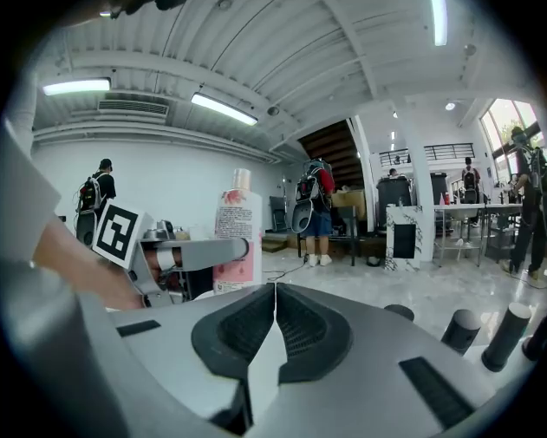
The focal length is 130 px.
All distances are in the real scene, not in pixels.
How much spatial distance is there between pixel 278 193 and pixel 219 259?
14.531ft

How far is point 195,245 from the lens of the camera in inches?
5.17

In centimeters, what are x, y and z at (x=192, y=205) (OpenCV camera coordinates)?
(-178.2, -28.9, 262.9)

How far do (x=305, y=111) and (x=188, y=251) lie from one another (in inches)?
127.38

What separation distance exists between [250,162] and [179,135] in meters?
2.034

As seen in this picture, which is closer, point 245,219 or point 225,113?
point 245,219

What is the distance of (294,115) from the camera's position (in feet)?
7.918

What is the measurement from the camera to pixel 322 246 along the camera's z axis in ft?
6.046

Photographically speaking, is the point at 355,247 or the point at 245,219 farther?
the point at 355,247

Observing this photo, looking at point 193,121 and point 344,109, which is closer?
point 344,109

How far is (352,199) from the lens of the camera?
6.777 feet

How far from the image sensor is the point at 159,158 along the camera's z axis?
2.118 meters

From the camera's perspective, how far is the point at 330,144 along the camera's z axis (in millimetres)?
3007

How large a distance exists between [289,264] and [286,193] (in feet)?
9.830

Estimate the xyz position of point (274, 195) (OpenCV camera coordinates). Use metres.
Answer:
(0.029, -0.783, 4.327)

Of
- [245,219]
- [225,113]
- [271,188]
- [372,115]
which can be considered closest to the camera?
[245,219]

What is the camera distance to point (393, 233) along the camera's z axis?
1.279 m

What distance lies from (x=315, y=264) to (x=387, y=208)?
1.266m

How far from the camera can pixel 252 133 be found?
2.939m

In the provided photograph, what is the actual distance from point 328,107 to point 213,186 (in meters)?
3.094

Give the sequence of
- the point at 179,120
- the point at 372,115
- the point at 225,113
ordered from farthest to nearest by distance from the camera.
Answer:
the point at 372,115 → the point at 179,120 → the point at 225,113

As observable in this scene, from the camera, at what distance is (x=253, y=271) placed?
173 millimetres

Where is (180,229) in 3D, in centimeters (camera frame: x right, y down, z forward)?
(-189.6, 21.1, 235.4)
